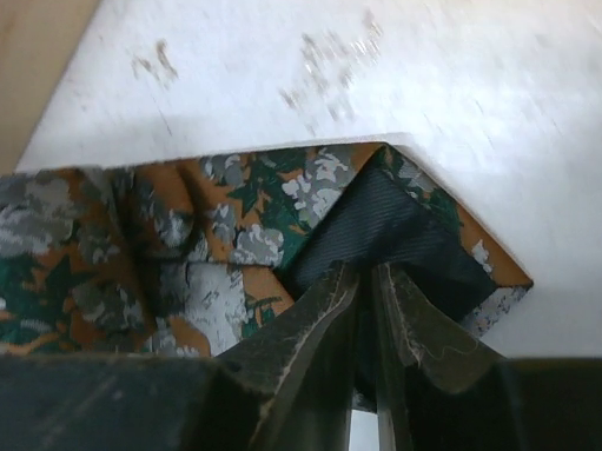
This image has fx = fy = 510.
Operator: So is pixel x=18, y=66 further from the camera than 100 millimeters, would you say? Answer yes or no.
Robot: Yes
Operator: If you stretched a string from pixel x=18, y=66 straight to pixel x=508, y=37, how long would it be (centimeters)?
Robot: About 17.1 centimeters apart.
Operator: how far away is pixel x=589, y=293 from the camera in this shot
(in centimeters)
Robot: Estimated at 12.3 centimeters.
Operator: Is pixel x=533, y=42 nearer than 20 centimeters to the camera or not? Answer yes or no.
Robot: Yes
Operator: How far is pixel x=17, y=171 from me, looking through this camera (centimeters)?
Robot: I'd say 23.2 centimeters.
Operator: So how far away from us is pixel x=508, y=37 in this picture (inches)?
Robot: Close to 5.0 inches.
